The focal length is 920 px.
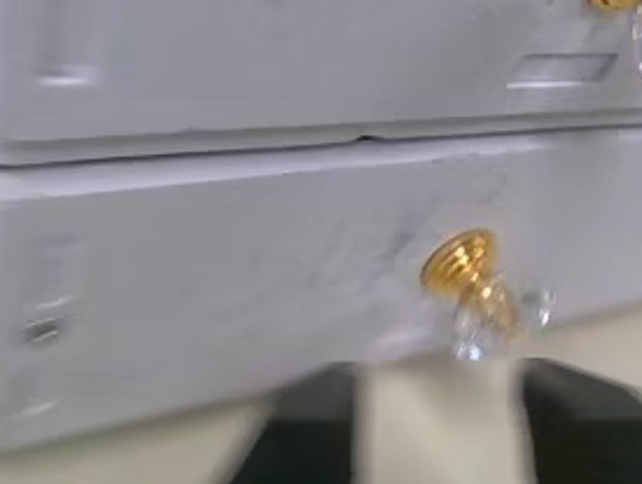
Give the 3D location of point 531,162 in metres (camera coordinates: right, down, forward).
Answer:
(0.031, -0.012, 0.137)

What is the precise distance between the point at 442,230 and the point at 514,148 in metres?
0.017

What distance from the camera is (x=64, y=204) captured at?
101mm

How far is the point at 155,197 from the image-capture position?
106 mm

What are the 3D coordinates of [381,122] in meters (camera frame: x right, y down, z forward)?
(0.008, -0.015, 0.116)

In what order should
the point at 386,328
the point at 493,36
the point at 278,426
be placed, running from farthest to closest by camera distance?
the point at 386,328
the point at 493,36
the point at 278,426

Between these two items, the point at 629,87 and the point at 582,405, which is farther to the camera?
the point at 629,87

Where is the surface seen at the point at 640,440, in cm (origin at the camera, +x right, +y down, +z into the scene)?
(2.8, 1.7, 7.8)

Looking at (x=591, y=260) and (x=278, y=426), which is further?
(x=591, y=260)

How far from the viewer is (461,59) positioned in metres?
0.113

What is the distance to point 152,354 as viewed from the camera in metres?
0.131

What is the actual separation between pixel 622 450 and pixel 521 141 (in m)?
0.065

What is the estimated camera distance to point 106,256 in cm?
11.0

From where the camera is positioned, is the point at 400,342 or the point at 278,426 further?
the point at 400,342

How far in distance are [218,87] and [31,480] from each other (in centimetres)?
7.4

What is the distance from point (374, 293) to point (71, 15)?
0.074 metres

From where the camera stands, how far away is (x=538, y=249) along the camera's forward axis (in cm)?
15.9

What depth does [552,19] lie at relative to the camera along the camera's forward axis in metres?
0.114

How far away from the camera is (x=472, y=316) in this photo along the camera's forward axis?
0.486 ft

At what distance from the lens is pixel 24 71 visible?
8.7 centimetres

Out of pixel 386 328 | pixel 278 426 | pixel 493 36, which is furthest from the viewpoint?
pixel 386 328
